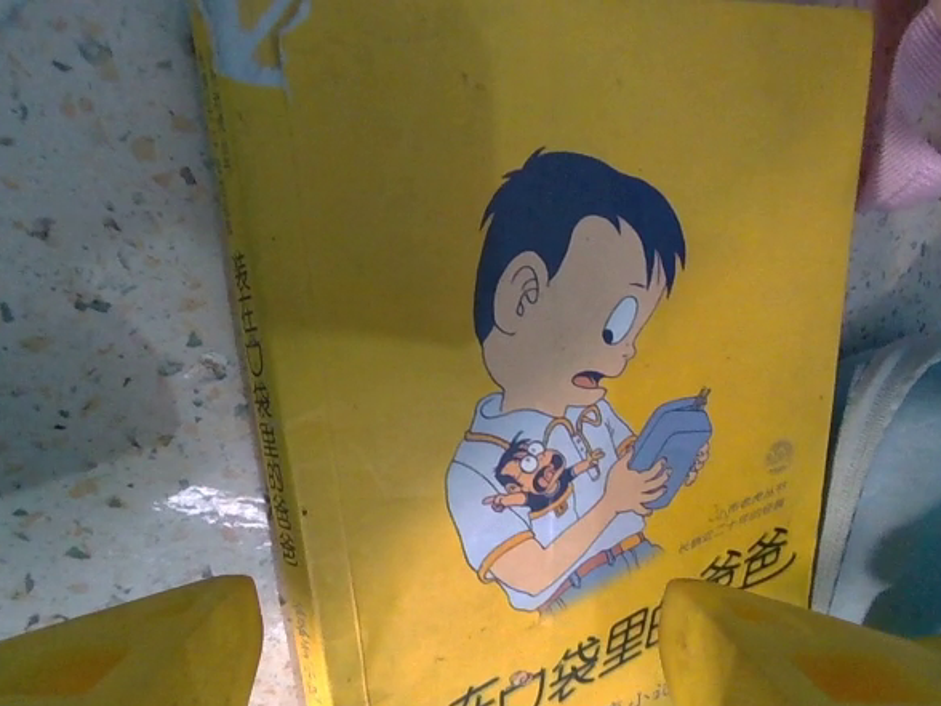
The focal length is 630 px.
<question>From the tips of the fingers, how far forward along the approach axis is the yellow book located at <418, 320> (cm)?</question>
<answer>4 cm forward.</answer>
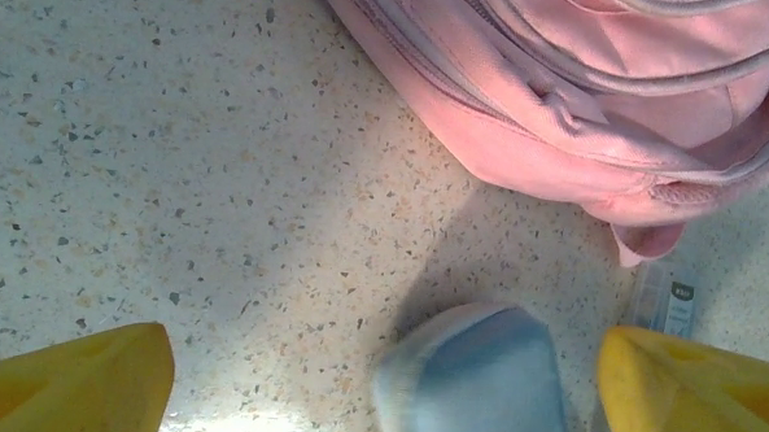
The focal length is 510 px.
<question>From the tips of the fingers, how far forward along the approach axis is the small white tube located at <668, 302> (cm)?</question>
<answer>17 cm forward.</answer>
